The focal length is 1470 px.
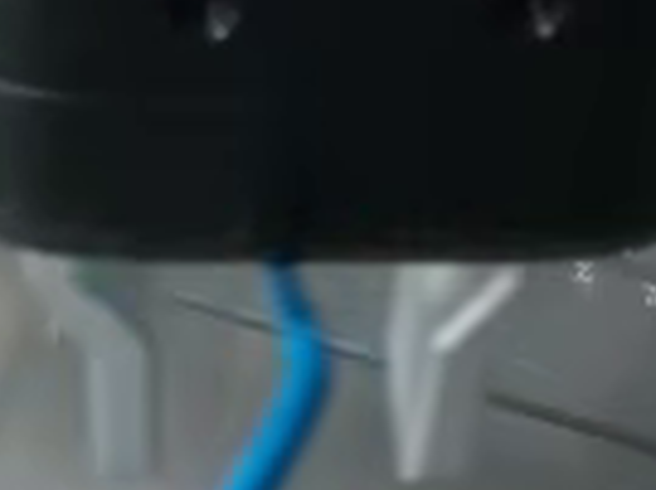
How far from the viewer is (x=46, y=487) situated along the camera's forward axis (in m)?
0.271

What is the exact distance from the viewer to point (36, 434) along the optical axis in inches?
11.03

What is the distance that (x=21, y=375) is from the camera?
0.952 feet

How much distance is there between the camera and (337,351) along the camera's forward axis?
1.076 feet

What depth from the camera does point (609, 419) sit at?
34.0cm

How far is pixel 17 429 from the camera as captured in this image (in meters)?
0.280

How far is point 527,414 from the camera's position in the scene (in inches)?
13.16

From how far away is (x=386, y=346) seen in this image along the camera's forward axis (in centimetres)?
33.4
